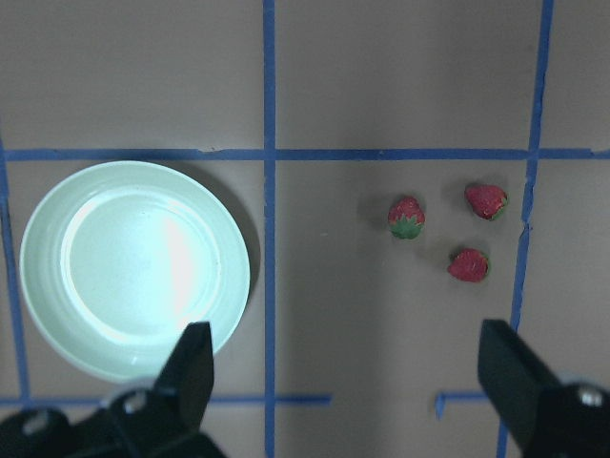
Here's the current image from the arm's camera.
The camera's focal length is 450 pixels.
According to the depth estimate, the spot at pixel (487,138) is 39.8cm from the camera.
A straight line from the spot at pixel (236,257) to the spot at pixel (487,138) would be 24.8cm long.
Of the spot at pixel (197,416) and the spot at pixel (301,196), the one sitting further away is the spot at pixel (301,196).
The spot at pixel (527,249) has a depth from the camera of 42.2cm.
